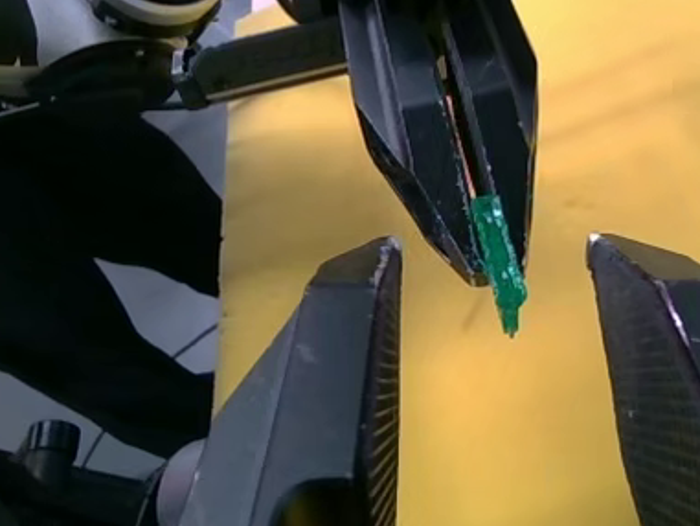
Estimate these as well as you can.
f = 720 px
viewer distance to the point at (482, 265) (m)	0.107
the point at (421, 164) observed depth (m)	0.116
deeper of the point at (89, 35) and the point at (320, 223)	point at (320, 223)
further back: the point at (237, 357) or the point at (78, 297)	point at (78, 297)
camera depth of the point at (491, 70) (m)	0.126
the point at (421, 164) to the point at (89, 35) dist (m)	0.224
